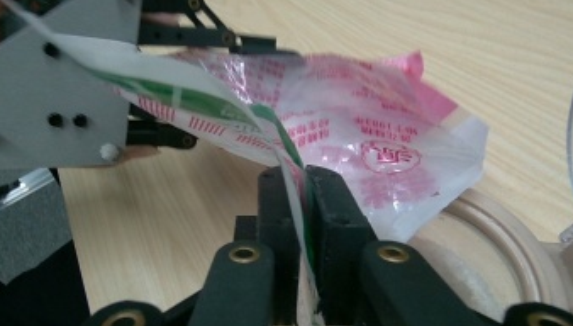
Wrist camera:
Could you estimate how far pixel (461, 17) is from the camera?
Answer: 33 cm.
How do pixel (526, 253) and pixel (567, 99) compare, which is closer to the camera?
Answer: Pixel (526, 253).
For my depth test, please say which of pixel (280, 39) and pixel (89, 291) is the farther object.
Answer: Pixel (280, 39).
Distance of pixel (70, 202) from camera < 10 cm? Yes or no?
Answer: No.
